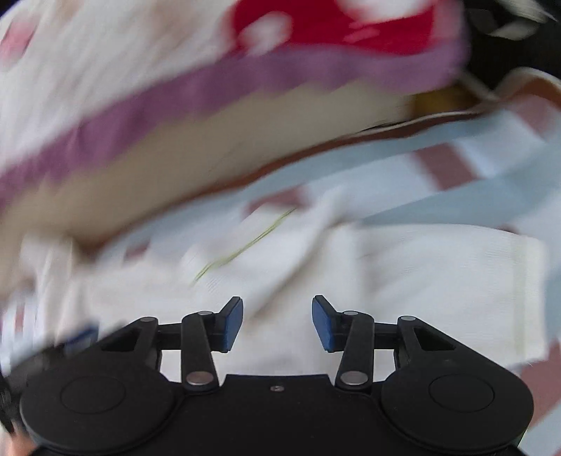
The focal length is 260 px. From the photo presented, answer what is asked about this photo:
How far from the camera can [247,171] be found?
0.287 metres

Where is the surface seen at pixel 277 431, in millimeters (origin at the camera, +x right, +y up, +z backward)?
(1, -36, -40)

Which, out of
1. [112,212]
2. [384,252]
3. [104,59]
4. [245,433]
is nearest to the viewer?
[245,433]

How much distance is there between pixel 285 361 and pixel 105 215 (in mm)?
269

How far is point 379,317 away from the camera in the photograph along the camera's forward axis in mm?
167

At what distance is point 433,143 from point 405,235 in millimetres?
146

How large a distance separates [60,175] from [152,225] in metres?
0.129

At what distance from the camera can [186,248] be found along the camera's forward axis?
0.256m

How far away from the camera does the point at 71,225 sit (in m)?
0.272

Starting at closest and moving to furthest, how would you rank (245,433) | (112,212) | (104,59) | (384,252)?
(245,433), (104,59), (384,252), (112,212)

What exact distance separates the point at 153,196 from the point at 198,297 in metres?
0.140

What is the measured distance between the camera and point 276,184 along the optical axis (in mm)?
270

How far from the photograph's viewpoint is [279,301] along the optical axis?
193 mm

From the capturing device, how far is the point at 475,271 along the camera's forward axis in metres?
0.148

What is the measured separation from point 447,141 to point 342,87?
0.147 metres

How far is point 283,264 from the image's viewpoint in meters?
0.211

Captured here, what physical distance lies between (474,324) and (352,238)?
0.123 meters

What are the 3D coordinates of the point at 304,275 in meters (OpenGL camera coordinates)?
(0.023, -0.028, -0.203)

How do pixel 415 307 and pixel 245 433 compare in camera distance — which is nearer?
pixel 245 433

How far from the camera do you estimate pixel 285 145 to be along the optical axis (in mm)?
274

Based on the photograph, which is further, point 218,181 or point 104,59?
point 218,181

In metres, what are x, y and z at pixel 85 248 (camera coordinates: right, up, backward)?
(-0.272, -0.013, -0.306)

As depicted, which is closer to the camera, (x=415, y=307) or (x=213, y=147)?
(x=415, y=307)
